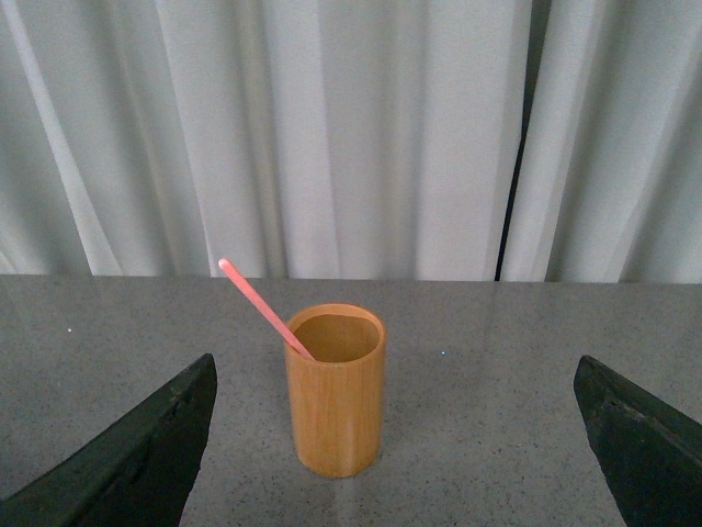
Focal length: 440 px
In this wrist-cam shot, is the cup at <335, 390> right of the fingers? No.
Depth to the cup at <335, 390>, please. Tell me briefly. Along the camera's viewing axis, the cup at <335, 390> is 0.319 metres out.
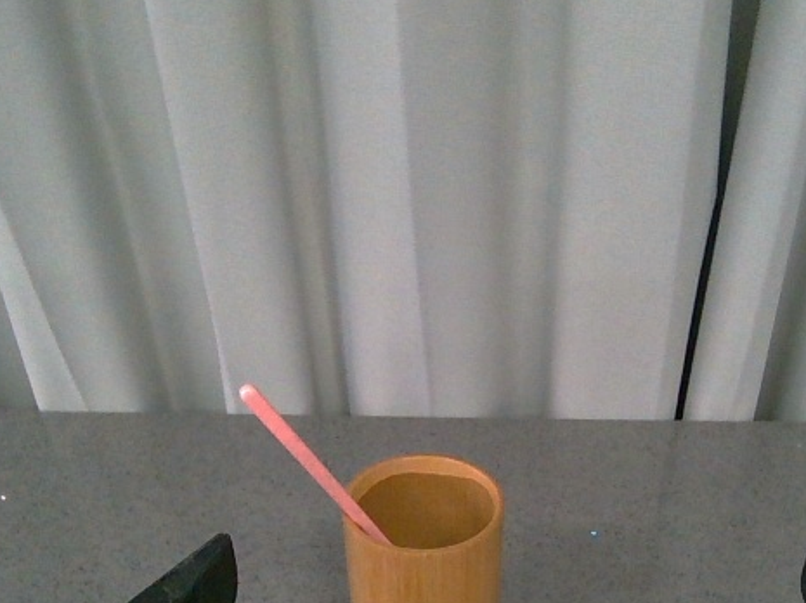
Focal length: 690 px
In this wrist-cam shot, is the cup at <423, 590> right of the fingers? No.
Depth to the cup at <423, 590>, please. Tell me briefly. Along the camera's viewing axis, the cup at <423, 590> is 0.319 metres out.
